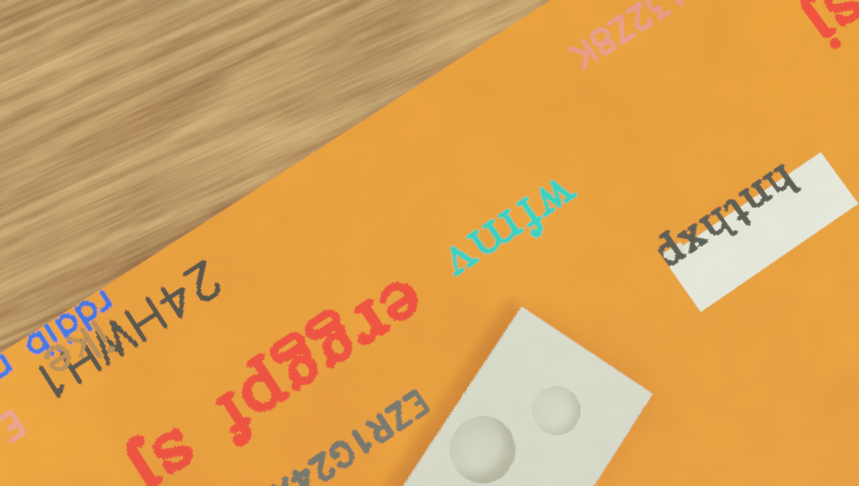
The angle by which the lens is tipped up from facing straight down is 10°.
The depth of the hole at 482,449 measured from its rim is 7 mm.
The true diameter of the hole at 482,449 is 28 mm.
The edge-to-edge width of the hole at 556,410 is 21 mm.
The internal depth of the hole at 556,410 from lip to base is 3 mm.
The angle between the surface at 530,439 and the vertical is 90°.
